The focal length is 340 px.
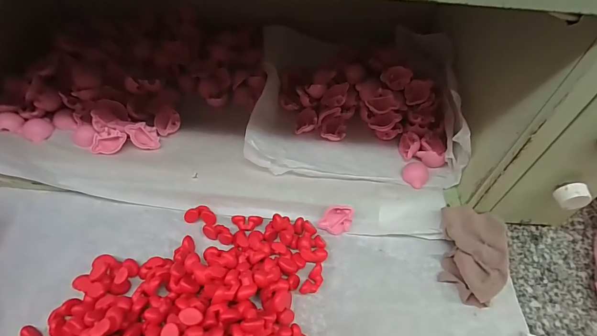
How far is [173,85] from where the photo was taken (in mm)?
447

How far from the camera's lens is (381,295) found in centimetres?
30.7

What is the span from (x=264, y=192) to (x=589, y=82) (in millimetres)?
279

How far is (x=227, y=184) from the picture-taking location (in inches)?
14.18

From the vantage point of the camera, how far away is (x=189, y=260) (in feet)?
0.962

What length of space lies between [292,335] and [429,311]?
0.416ft

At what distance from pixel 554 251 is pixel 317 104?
30.5cm

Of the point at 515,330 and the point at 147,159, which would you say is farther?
the point at 147,159

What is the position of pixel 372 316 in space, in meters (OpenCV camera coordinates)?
(0.065, 0.130, 0.295)

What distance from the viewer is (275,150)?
0.379 meters

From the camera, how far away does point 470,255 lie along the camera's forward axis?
316mm

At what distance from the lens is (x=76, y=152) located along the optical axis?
369 mm

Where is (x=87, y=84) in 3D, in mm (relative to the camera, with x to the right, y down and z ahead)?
(-248, -98, 398)

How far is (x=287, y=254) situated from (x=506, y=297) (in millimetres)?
212

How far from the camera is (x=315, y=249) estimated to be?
0.331m

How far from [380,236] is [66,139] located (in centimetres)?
36.4

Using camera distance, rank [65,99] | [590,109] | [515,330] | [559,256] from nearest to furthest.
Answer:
1. [590,109]
2. [515,330]
3. [559,256]
4. [65,99]

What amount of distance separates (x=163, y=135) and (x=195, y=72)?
0.334ft

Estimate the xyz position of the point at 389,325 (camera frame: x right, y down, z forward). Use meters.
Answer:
(0.078, 0.136, 0.291)

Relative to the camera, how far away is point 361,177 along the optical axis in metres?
0.373

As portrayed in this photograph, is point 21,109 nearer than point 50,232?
No

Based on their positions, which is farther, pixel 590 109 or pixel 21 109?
pixel 21 109

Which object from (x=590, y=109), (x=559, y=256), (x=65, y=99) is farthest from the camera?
(x=65, y=99)
